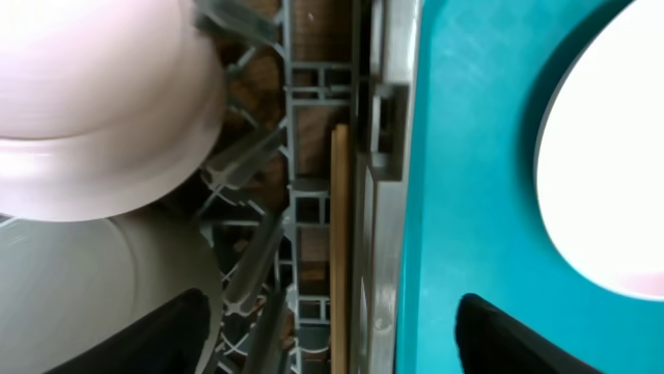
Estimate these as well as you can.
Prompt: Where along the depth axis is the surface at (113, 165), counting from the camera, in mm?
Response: That's 113 mm.

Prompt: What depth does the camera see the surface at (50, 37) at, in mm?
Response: I'd say 97 mm.

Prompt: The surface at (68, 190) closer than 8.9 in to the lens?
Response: Yes.

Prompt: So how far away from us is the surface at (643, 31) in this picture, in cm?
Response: 17.2 cm, roughly.

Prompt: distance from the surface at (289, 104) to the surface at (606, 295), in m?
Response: Around 0.248 m, point to point.

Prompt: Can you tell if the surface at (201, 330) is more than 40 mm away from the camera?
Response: Yes.

